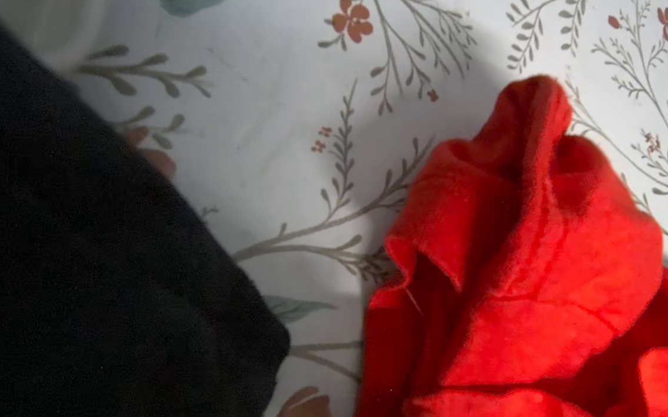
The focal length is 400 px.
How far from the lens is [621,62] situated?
17.4cm

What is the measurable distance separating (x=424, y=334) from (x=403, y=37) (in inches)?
3.64

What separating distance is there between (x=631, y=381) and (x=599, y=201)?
0.231ft

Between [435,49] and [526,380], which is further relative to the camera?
[435,49]

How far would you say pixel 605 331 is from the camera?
0.10 meters

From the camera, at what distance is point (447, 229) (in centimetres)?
9.3

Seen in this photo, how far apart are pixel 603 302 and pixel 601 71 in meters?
0.12

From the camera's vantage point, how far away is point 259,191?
0.12 m

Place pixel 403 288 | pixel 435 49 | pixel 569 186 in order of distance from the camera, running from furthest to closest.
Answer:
pixel 435 49 > pixel 403 288 > pixel 569 186

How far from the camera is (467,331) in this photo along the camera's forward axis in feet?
0.31

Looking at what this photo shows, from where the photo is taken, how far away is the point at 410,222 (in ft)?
0.32

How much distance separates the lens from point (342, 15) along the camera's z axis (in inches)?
5.21

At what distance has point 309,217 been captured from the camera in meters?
0.12

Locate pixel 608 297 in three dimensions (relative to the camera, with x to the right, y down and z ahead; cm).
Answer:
(7.9, 2.4, 9.9)

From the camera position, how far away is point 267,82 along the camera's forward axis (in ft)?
0.40

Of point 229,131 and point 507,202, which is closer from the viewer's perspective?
point 507,202

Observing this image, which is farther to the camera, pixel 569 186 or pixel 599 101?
pixel 599 101

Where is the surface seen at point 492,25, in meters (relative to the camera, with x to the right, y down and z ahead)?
(0.062, -0.066, 0.151)

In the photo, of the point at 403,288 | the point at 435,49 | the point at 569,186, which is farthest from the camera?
the point at 435,49

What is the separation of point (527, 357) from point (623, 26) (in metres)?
0.17

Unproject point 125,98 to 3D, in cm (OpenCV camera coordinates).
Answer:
(-4.8, -2.4, 11.1)

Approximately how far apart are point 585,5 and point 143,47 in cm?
17.8

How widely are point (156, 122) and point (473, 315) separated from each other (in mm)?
91
